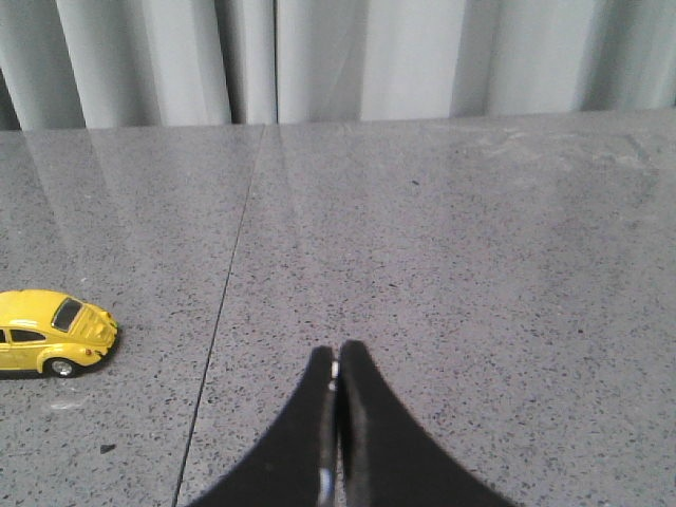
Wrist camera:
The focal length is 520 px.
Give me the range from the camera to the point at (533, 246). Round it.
I'd estimate 42 cm.

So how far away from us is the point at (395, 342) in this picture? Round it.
The depth is 33 cm.

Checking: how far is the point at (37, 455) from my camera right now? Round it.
Its depth is about 27 cm.

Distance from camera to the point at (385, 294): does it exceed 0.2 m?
Yes.

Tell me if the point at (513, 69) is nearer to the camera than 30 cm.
No.

